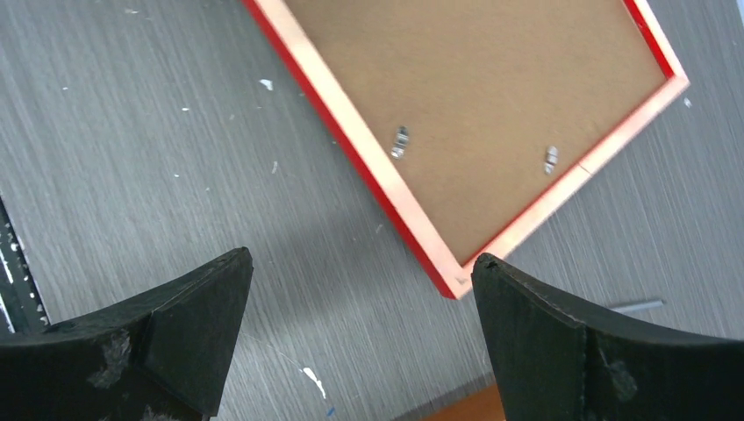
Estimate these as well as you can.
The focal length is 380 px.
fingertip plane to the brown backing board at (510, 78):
21 cm.
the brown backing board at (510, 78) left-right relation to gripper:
Right.
